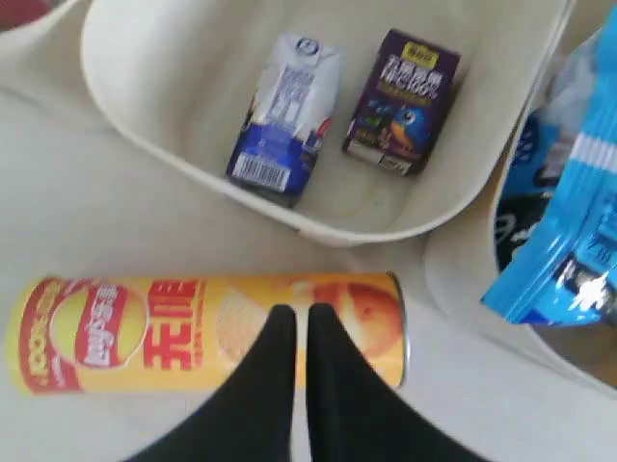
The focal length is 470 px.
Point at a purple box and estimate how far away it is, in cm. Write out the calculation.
Location: (401, 110)
Edge pixels: (379, 165), (428, 43)
Span in pixels = √((428 - 379)² + (165 - 43)²) = 131 px
Actual span ≈ 8.1 cm
Depth = focal length × actual span / span in pixels = 470 × 8.1 / 131 = 29.1 cm
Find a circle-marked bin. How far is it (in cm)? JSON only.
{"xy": [172, 66], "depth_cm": 27.4}
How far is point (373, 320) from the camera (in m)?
0.252
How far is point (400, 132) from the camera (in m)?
0.291
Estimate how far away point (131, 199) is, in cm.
33.2
